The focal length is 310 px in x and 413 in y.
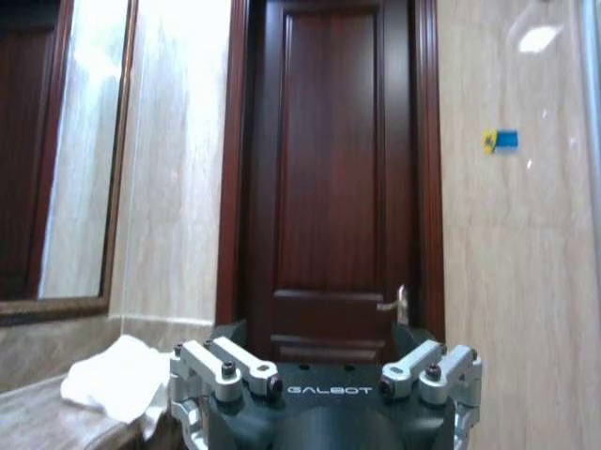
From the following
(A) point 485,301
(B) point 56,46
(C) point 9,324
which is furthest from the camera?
(B) point 56,46

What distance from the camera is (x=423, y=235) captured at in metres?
1.082

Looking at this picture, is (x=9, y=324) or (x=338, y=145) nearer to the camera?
(x=9, y=324)

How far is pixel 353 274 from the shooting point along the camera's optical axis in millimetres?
1178

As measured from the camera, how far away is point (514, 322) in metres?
1.004

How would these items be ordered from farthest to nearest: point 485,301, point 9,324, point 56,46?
point 56,46 > point 485,301 > point 9,324

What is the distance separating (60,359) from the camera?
0.877m

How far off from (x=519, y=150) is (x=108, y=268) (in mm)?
1477

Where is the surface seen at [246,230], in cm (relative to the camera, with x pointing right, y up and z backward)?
(-23.2, -0.2, -121.7)

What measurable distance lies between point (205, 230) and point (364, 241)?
61.6 cm

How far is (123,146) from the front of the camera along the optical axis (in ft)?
3.748

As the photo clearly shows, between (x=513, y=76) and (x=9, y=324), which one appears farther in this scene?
(x=513, y=76)

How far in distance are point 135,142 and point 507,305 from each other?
1.455m

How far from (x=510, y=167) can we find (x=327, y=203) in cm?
65.9

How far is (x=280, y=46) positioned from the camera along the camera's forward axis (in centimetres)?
132.0

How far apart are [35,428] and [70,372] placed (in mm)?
173

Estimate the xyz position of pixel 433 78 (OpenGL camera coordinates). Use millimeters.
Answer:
(475, 420, -1117)

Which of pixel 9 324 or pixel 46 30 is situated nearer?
pixel 9 324

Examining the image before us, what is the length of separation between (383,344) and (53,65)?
59.98 inches

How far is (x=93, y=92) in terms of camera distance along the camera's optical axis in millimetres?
1208

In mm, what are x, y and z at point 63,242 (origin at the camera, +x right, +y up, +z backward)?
(-952, -38, -1190)

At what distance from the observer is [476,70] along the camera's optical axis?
1116mm

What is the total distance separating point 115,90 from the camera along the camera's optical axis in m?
1.195
